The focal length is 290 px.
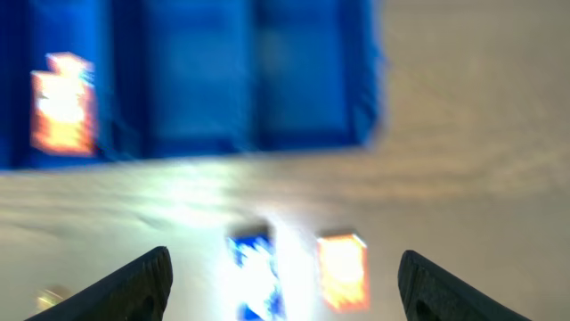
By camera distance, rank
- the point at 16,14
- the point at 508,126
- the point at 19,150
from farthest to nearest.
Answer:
the point at 508,126
the point at 16,14
the point at 19,150

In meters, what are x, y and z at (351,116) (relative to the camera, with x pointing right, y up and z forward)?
(0.070, 0.043, 0.278)

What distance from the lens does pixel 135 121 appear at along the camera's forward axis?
0.253 m

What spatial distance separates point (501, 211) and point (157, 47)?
38.6 cm

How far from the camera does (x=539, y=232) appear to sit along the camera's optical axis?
11.96 inches

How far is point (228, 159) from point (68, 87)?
14.6 centimetres

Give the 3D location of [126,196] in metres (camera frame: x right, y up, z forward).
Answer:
(-0.142, -0.033, 0.269)

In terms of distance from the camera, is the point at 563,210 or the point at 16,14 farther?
the point at 563,210

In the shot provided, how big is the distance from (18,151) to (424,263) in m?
0.301

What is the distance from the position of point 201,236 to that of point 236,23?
20.8cm

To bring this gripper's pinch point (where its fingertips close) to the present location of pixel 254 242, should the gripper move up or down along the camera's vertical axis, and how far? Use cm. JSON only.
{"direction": "down", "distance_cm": 3.9}

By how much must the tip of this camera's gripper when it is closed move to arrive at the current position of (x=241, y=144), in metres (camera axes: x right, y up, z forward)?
(-0.032, 0.051, 0.154)

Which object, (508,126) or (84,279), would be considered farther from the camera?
(508,126)

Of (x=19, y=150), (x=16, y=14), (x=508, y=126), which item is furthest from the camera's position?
(x=508, y=126)

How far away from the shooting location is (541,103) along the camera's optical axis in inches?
12.11

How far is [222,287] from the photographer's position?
0.274 m

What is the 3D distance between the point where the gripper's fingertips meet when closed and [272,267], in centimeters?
18.5

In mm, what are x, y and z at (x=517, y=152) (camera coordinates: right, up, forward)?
(253, 10, 304)

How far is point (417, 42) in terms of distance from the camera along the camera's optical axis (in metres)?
0.297

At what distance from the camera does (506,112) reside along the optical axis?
0.304 m

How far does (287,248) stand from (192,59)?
20.3 centimetres

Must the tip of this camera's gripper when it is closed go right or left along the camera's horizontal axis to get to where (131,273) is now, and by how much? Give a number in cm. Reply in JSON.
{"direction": "left", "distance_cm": 4.1}

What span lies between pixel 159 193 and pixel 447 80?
12.25 inches

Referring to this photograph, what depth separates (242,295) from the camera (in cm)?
26.7

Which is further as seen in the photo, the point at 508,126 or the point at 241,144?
the point at 508,126

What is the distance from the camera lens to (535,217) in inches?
11.96

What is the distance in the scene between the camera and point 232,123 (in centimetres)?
27.5
